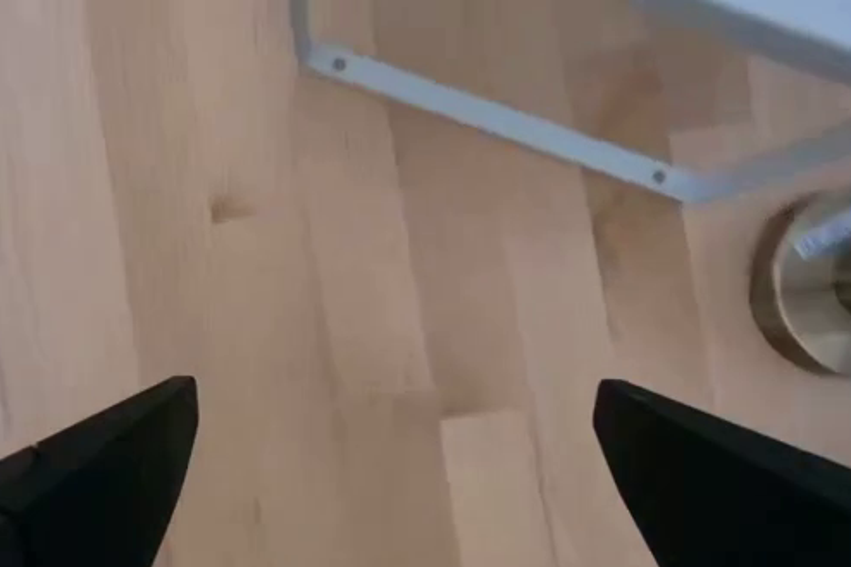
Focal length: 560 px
- Left of the end effector or right of it, where's the brass-based bulb lamp @ (x=836, y=278)?
- Right.
